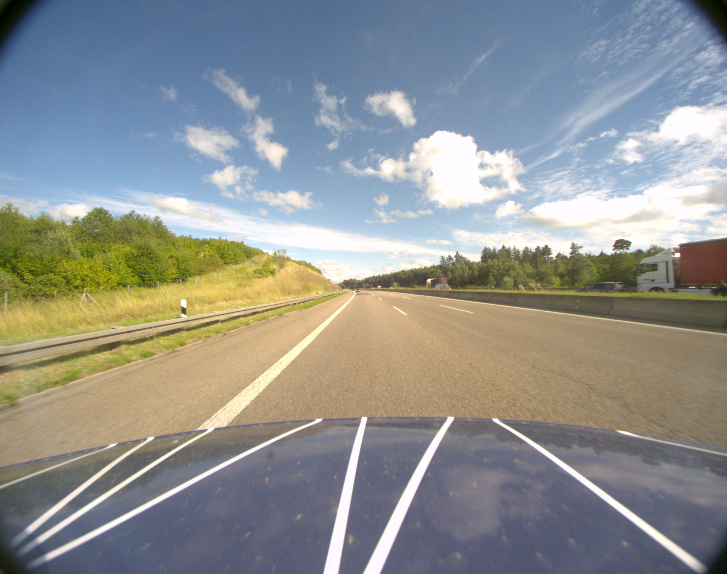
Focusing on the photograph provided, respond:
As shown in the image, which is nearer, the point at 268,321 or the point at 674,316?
the point at 674,316

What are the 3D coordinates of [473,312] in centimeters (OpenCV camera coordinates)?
(608, 127, 1436)

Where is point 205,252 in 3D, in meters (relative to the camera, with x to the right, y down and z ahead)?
(-28.63, -6.73, 45.93)

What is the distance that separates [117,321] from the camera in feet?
31.6

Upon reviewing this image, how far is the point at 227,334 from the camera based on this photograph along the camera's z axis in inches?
376

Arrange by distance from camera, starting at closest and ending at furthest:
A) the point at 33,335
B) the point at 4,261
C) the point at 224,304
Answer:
1. the point at 33,335
2. the point at 224,304
3. the point at 4,261

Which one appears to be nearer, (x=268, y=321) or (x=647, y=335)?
(x=647, y=335)

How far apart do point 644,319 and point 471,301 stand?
12768 mm

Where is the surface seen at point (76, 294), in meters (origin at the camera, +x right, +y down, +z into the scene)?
(-21.05, 0.33, 18.61)

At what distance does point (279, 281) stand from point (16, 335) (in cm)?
2753

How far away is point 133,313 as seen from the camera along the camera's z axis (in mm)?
10599

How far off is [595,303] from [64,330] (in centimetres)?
2032

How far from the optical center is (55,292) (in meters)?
16.3

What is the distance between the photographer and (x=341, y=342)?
784 cm

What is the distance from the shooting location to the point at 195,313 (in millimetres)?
12826

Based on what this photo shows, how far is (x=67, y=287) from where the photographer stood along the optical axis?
17.1m

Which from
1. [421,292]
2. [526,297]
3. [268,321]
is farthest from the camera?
[421,292]

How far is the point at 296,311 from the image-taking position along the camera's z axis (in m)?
18.2

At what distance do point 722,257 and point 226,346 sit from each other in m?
27.5

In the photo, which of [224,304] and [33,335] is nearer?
[33,335]

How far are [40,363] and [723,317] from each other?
16584mm

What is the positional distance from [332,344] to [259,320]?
670 centimetres

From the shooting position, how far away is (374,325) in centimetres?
1097
